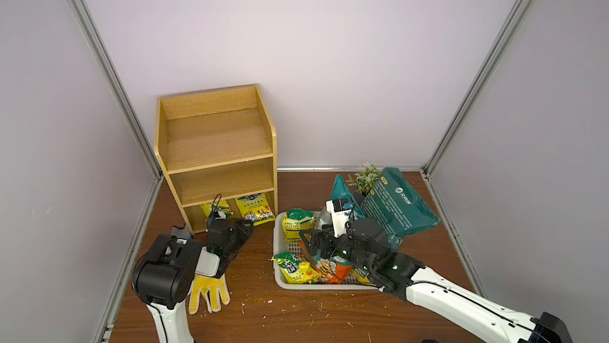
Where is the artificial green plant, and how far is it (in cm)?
(364, 180), 96.8 cm
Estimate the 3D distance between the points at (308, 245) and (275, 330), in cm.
30.3
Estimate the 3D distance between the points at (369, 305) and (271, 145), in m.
0.565
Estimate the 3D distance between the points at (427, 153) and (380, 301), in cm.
66.9
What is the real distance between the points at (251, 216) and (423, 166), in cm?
80.8
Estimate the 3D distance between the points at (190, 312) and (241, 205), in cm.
40.0
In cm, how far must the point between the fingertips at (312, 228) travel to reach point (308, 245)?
7.8
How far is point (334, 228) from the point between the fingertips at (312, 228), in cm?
10.1
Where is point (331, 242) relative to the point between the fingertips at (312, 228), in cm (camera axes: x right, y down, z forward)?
3.4, 2.2, -9.4
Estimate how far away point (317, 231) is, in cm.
67.5
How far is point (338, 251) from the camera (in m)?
0.674
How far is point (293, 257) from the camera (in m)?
0.827
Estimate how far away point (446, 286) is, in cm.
51.0
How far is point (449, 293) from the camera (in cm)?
49.9
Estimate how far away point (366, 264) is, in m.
0.614
